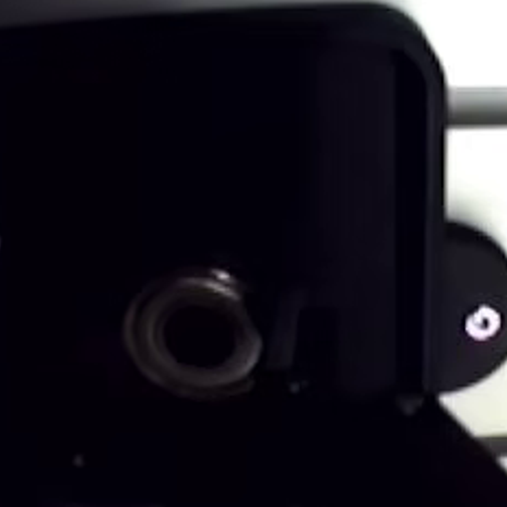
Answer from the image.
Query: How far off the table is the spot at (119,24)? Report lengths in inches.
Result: 0.0
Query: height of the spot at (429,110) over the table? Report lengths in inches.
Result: 0.8
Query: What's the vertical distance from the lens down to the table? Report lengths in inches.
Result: 7.1
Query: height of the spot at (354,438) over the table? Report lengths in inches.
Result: 3.2
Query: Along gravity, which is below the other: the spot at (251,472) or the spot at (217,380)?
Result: spot at (217,380)
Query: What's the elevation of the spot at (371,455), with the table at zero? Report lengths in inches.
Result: 3.3
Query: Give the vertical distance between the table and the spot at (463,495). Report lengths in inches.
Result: 3.9
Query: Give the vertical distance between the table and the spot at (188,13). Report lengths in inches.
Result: 0.0
